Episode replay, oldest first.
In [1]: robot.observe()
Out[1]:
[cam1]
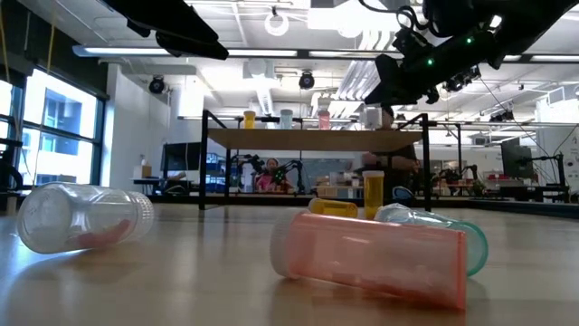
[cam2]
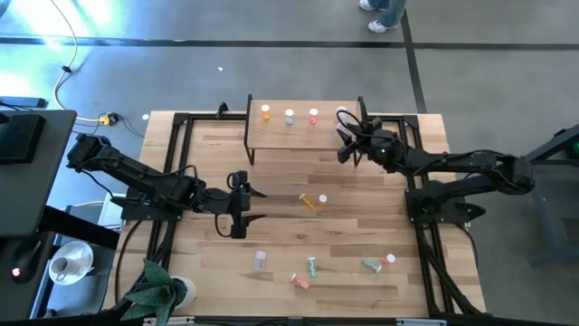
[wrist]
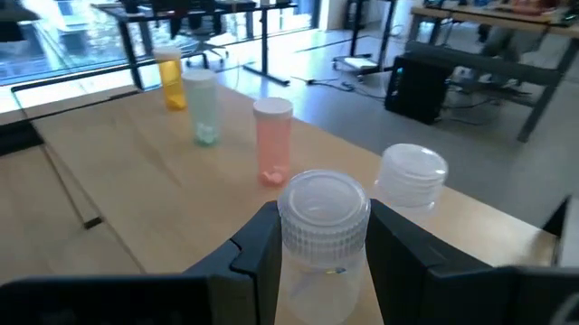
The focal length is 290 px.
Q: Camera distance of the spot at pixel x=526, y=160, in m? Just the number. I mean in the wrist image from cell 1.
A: 2.21
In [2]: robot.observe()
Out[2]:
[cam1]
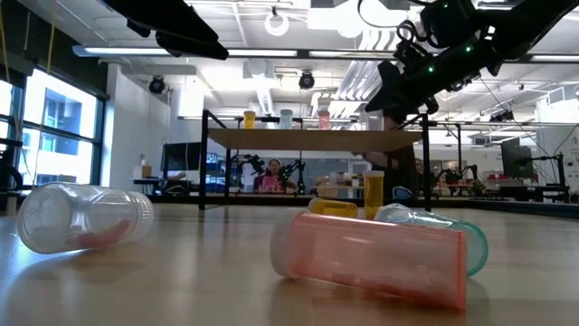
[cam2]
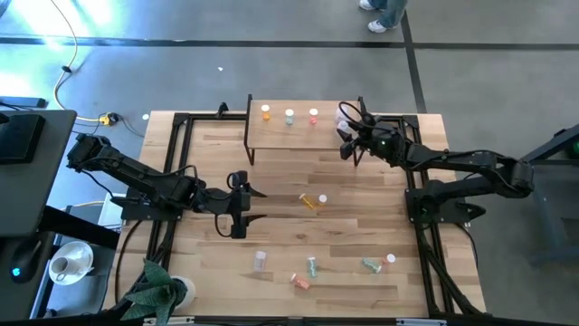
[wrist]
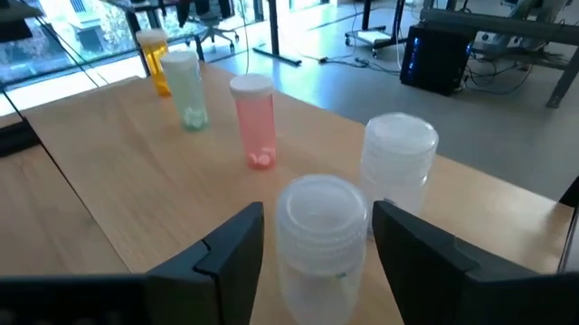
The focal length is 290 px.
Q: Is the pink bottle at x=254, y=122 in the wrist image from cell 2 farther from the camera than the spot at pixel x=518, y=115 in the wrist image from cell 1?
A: no
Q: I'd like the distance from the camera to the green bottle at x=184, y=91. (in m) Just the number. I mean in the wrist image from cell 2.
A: 0.23
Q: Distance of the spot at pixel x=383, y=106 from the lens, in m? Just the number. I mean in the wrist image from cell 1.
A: 2.90
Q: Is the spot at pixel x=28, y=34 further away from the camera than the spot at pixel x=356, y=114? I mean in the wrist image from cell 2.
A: no
